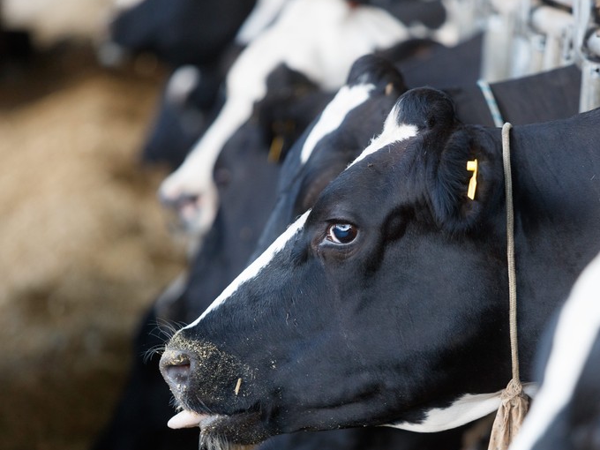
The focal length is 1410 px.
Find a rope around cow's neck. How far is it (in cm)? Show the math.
Pixel: (511, 247)
Opposite edges: (506, 123), (521, 390)
Size in the image = √((521 - 506)² + (390 - 123)²) = 267 px
Real size ≈ 39.0 cm
Distance = focal length × real size / size in the image = 1410 × 39.0 / 267 = 206.0 cm
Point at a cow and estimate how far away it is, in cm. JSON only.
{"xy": [410, 275], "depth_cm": 202.8}
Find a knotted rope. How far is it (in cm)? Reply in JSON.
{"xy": [514, 385], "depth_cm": 205.4}
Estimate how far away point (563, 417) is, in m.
1.58
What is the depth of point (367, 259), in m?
2.03
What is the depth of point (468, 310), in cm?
202.7
